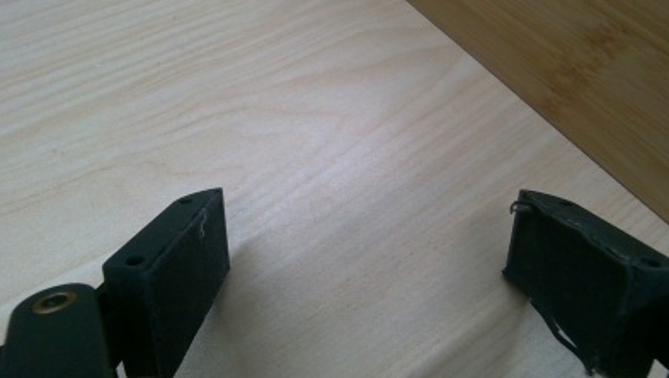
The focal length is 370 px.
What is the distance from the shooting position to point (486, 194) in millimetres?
111

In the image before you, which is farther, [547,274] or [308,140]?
[308,140]

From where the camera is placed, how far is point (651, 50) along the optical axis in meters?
0.089

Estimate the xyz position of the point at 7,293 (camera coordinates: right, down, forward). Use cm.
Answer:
(-8.9, 2.8, 10.0)

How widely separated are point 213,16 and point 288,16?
0.031 m

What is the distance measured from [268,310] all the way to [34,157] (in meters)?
0.095

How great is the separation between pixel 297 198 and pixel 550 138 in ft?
0.280

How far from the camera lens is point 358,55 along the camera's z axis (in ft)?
0.465

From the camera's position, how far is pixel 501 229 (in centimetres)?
10.6

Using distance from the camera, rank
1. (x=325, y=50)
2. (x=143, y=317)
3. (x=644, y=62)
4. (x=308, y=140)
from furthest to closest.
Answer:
(x=325, y=50), (x=308, y=140), (x=644, y=62), (x=143, y=317)

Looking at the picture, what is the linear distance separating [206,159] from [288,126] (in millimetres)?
29

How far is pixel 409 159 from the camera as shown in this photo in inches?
4.66

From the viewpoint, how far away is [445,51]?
5.58 inches

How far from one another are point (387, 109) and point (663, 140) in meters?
0.077

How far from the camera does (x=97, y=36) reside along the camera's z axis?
15.0 cm

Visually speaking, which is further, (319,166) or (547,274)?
(319,166)

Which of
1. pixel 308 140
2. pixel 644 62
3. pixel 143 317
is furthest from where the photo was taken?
pixel 308 140

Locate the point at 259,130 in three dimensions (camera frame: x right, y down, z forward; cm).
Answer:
(-2.5, -2.0, 12.5)

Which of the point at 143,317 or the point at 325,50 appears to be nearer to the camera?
the point at 143,317

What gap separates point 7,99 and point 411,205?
14.8cm

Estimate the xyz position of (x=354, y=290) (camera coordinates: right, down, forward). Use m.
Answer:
(0.005, 0.027, 0.099)

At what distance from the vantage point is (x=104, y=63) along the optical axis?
0.143m

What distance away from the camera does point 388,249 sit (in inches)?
4.08
